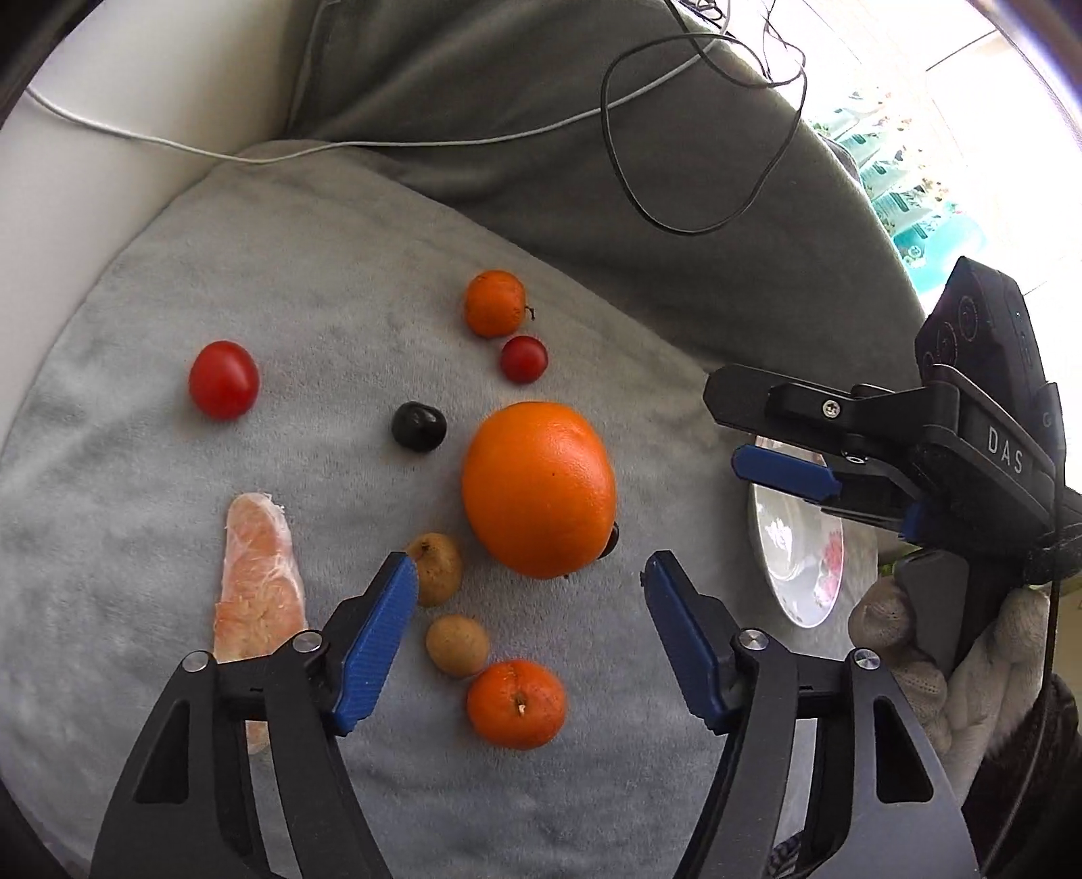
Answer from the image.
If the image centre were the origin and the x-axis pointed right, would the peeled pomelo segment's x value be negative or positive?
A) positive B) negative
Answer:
B
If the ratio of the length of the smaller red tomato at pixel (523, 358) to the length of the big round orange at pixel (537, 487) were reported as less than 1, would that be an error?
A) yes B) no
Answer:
B
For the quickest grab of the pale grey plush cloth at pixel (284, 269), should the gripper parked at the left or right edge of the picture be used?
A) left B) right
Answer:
A
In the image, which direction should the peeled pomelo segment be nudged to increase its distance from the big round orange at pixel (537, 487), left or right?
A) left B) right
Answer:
A
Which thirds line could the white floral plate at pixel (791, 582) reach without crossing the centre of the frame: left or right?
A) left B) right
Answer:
B
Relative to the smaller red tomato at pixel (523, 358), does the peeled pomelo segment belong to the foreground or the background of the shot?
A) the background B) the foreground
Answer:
B
